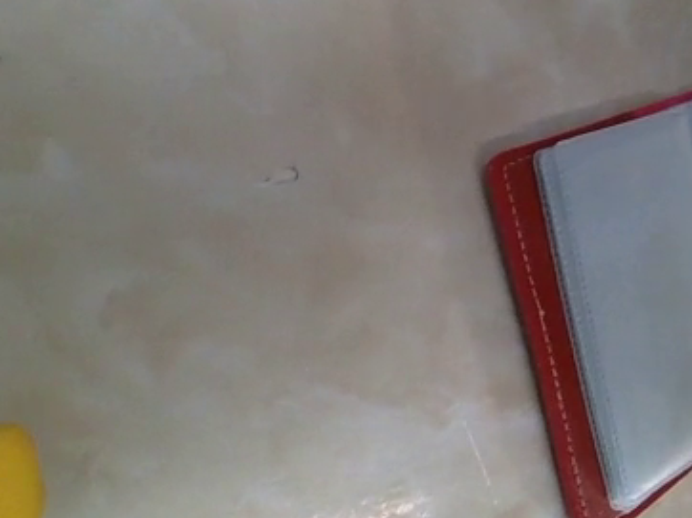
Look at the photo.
> what is distance of the point at (606, 151) to the camera
190 mm
> Order the point at (595, 346) and the point at (329, 172) by distance to the camera: which is closest?
the point at (329, 172)
> What's the camera's distance to the point at (595, 335)?
189 mm
> Please compute the straight-line distance between the point at (329, 172) and the point at (616, 302).
85 mm
